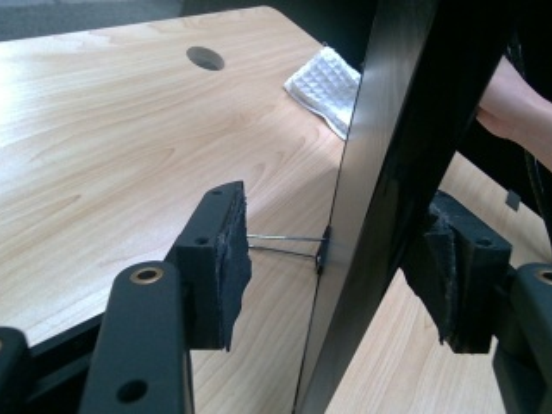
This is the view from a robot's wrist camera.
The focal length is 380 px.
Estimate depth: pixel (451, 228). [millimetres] 83 millimetres
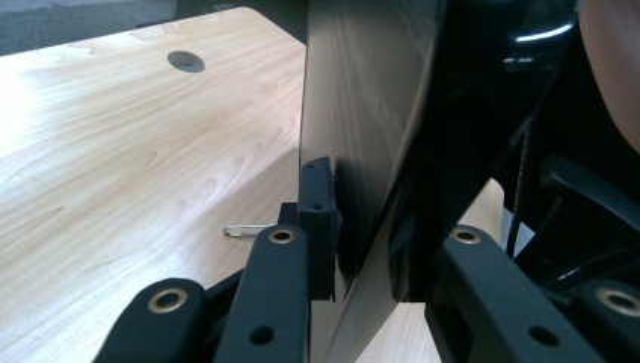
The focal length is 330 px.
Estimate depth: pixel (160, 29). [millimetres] 477 millimetres
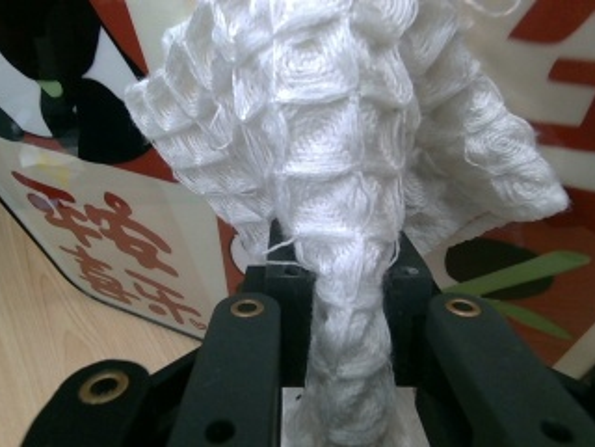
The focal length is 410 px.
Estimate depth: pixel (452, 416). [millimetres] 65 millimetres
